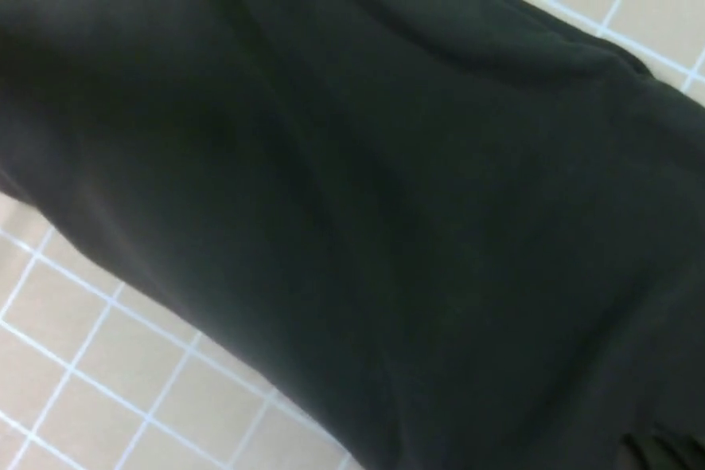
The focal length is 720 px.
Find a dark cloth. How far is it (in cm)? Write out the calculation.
Pixel: (406, 186)
Edges: (304, 408), (580, 32)
Span in pixels = sqrt((580 - 304)**2 + (408 - 32)**2) = 466 px
Actual span ~ 21.7 cm
Depth = focal length * actual span / span in pixels = 720 * 21.7 / 466 = 33.5 cm
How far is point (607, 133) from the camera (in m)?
0.326
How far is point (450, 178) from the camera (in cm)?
33.1
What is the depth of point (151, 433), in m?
0.354
